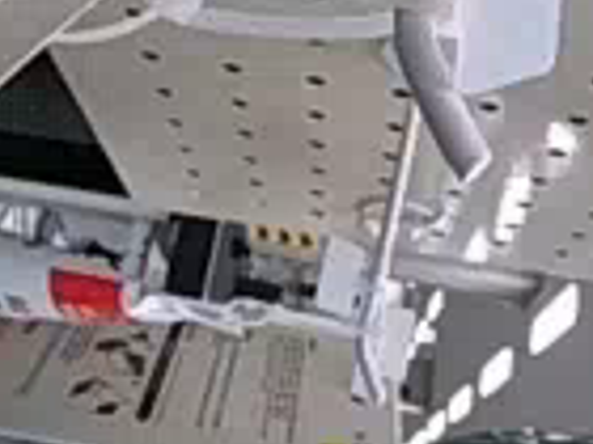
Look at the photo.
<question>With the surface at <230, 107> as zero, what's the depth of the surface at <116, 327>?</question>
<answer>0.07 meters.</answer>
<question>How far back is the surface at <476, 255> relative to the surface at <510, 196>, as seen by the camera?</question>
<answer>0.09 meters.</answer>
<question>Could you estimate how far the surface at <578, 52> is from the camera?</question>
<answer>0.26 meters.</answer>
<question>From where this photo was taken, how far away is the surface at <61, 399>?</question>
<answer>0.37 meters.</answer>
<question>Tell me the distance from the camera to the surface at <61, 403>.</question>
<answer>0.37 meters.</answer>
